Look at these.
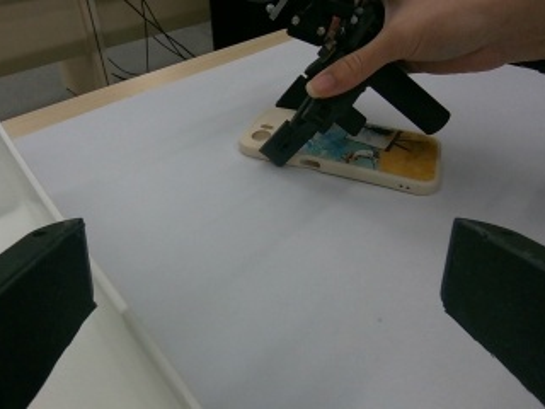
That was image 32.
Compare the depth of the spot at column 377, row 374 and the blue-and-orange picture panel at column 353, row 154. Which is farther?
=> The blue-and-orange picture panel at column 353, row 154.
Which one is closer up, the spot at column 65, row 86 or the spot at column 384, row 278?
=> The spot at column 384, row 278.
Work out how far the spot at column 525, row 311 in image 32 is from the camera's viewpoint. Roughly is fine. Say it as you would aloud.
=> Seventy-seven millimetres.
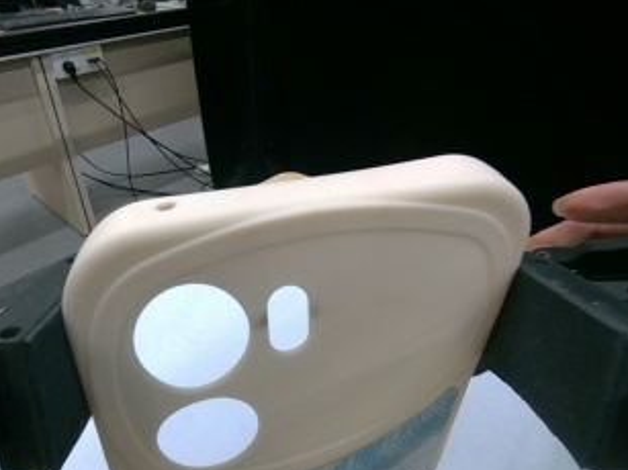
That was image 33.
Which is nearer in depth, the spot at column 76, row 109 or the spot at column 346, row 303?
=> The spot at column 346, row 303.
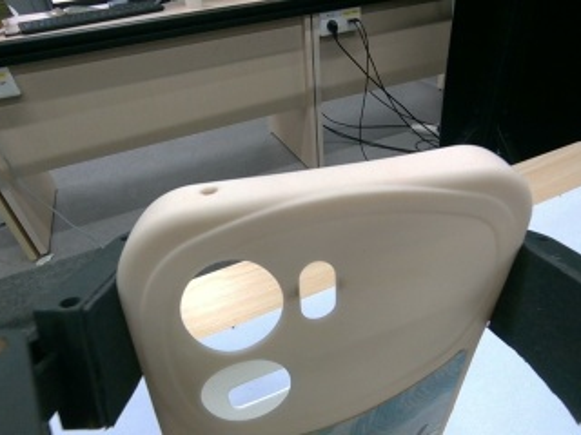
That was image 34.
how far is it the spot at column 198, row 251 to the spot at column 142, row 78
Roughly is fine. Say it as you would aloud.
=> One thousand four hundred forty-two millimetres.
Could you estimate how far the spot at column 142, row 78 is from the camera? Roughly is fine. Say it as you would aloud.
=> One thousand three hundred thirty-eight millimetres.
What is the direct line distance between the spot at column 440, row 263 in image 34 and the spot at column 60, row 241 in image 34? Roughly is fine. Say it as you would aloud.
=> One thousand seven hundred sixty-six millimetres.
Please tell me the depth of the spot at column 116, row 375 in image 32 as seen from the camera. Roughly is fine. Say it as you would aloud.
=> One hundred eighty-two millimetres.
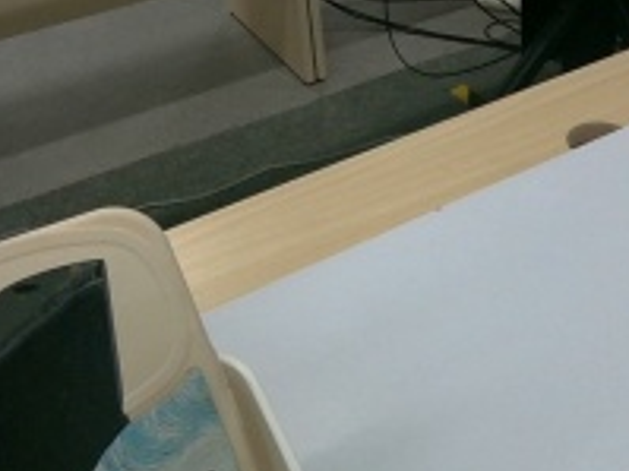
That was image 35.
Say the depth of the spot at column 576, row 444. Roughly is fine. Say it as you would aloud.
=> Two hundred eighty-five millimetres.
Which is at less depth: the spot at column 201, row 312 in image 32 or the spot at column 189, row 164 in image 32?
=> The spot at column 201, row 312 in image 32.
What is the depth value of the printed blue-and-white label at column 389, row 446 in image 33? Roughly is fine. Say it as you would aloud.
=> Ninety-five millimetres.
